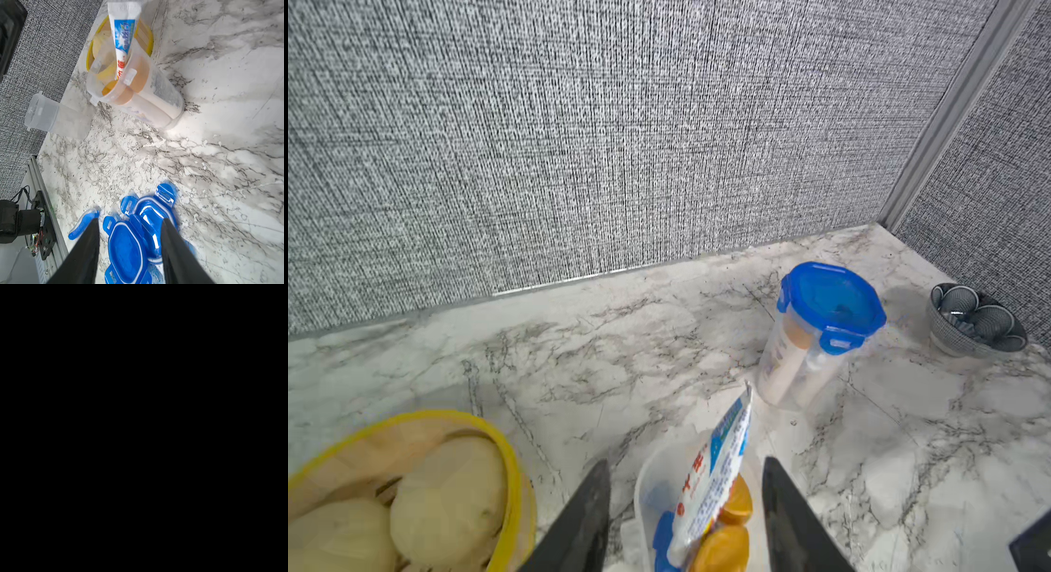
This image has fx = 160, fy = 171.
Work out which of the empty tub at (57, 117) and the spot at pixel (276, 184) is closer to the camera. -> the spot at pixel (276, 184)
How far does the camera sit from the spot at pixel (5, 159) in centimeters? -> about 62.5 centimetres
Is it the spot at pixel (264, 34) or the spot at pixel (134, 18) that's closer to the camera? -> the spot at pixel (134, 18)
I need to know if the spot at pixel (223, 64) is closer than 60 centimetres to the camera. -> yes
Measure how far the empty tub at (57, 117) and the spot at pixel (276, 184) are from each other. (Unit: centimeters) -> about 40.1 centimetres
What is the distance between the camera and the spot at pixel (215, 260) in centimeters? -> about 19.7 centimetres
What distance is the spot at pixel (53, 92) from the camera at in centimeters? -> about 65.5 centimetres
